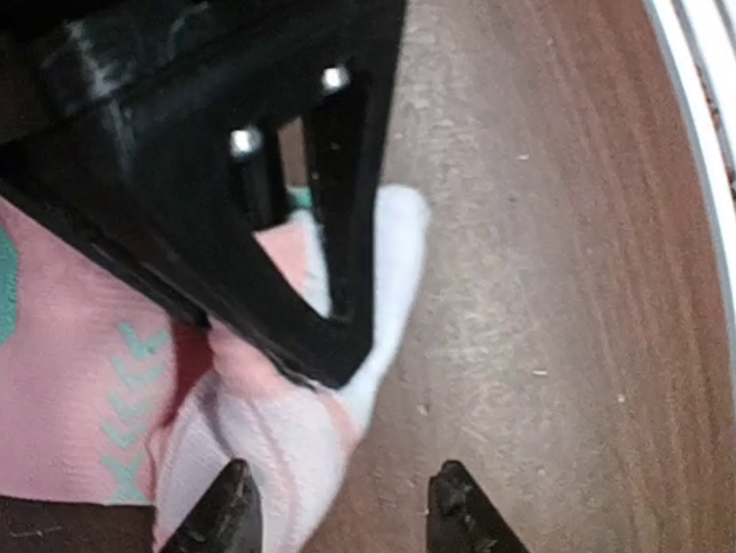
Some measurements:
- From the wrist camera, does the pink sock at (11,372) show up left or right of the gripper?
- left
- what is distance of the pink sock at (11,372) to the camera
I need it in centimetres.
- approx. 12.0cm
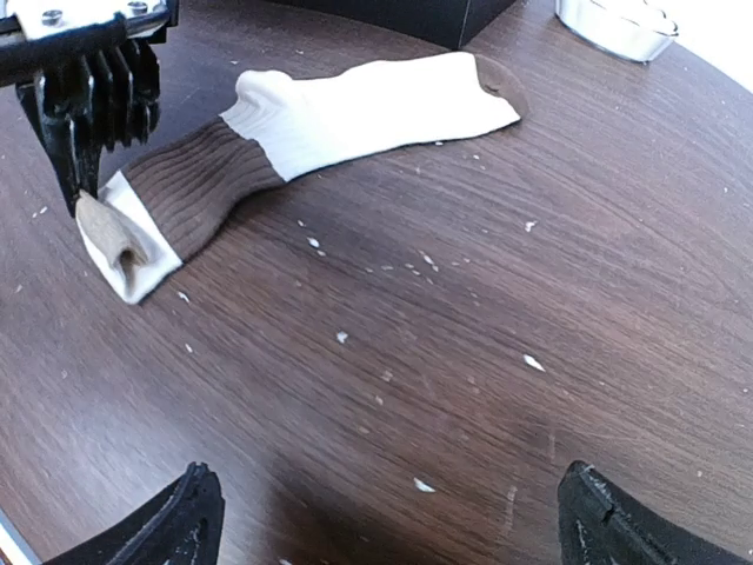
- From the wrist camera, does the ribbed knit sock at (158,212) show up left or right of the gripper?
- left
- what is distance of the ribbed knit sock at (158,212) to the camera
I need it in centimetres.
- approx. 16.6cm
